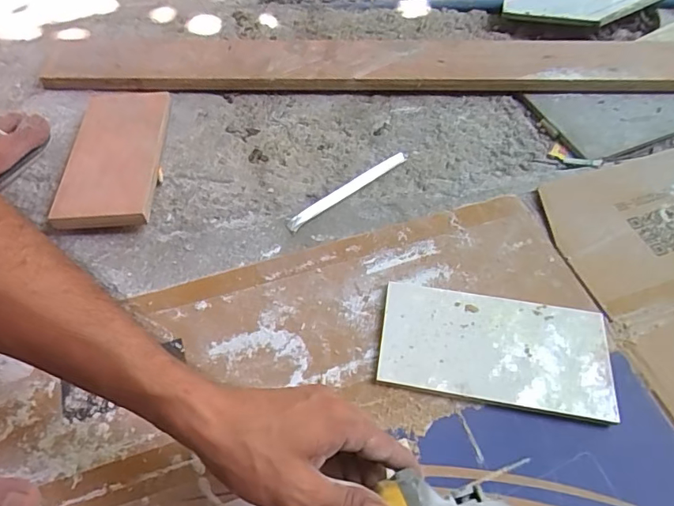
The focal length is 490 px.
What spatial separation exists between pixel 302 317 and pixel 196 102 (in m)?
0.361

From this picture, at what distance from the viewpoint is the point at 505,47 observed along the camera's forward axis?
2.323 feet

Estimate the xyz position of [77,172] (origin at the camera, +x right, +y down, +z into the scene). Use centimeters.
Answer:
(-28.8, -8.9, 53.1)

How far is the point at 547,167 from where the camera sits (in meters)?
0.623

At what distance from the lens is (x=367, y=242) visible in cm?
52.4

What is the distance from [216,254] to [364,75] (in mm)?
321

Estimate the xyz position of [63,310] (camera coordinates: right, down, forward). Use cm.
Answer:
(-15.6, 3.3, 27.6)

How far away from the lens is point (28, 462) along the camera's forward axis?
397mm

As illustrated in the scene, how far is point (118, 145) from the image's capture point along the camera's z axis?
1.856 ft

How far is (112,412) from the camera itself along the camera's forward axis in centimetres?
42.1

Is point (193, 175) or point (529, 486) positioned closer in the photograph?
point (529, 486)

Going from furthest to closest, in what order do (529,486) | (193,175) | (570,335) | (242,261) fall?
(193,175) > (242,261) > (570,335) > (529,486)

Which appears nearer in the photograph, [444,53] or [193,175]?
[193,175]

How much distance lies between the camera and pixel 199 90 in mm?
665

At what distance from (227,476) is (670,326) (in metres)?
0.423

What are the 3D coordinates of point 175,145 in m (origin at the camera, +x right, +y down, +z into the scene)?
(-0.204, -0.134, 0.607)

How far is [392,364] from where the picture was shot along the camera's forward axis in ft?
1.456

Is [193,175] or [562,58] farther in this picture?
[562,58]

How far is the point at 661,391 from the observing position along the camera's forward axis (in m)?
0.446

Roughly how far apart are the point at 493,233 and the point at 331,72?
31.9 centimetres

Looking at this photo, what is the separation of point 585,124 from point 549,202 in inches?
6.97

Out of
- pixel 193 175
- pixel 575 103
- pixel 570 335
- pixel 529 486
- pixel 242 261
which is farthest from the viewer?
pixel 575 103

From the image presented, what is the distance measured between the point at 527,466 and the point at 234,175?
0.422 m
